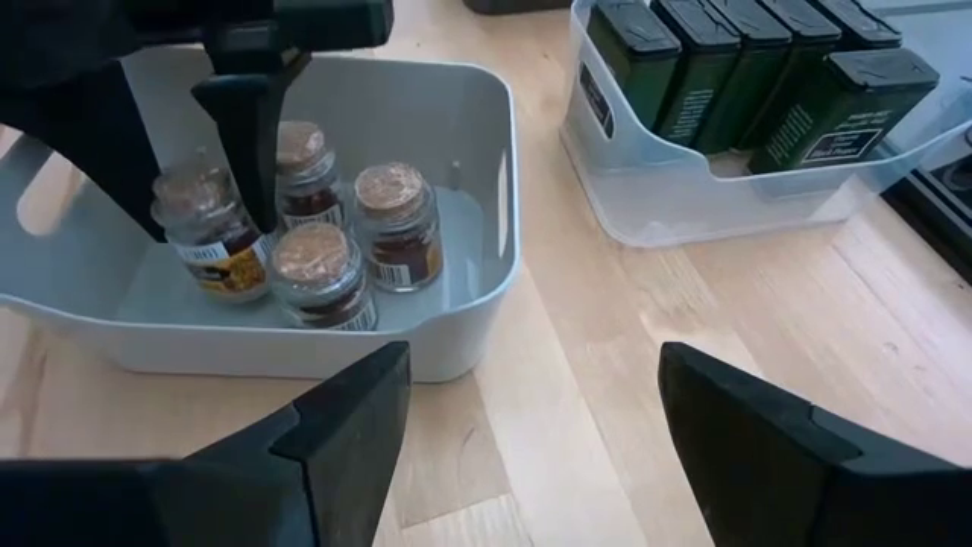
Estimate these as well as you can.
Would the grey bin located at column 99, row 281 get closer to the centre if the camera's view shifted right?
No
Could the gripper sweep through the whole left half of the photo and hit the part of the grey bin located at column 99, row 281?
Yes
